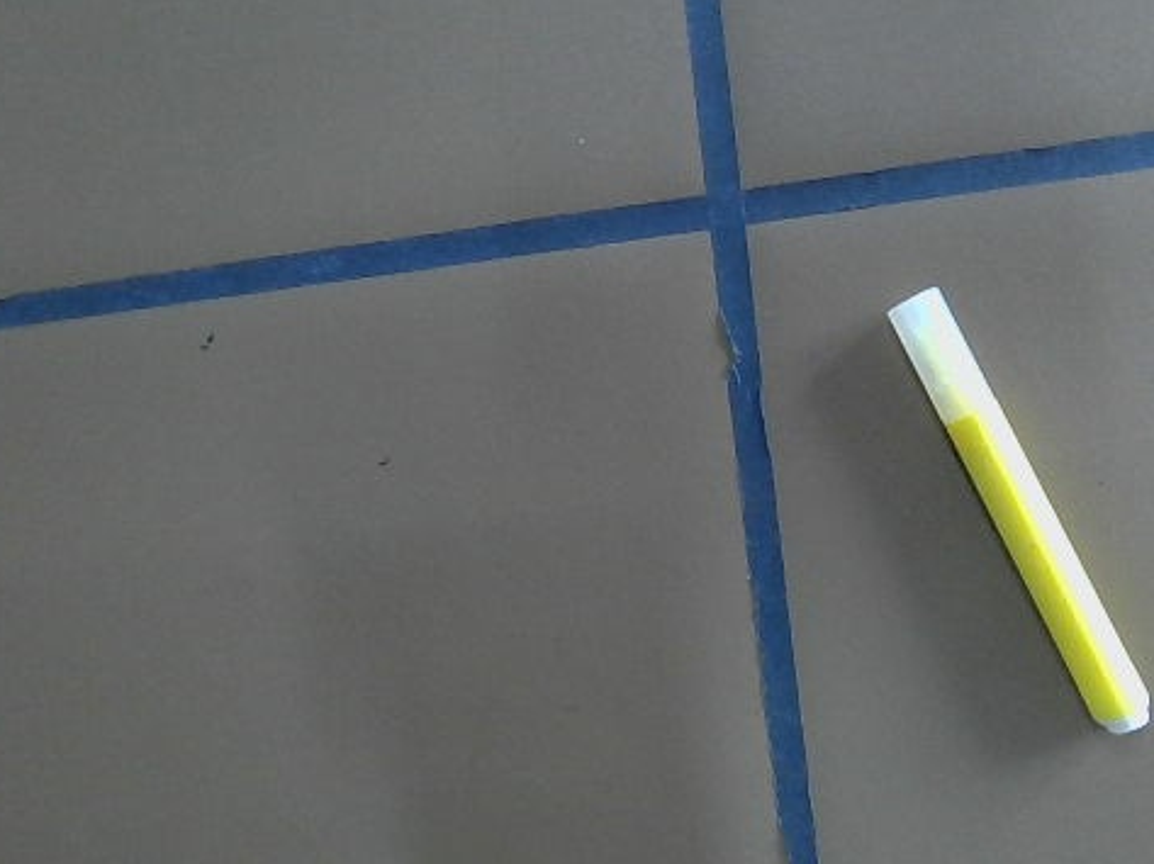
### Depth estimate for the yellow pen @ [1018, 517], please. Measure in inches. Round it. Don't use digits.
Twelve inches

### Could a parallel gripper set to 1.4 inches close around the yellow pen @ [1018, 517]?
Yes

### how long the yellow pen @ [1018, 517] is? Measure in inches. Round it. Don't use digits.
Five inches

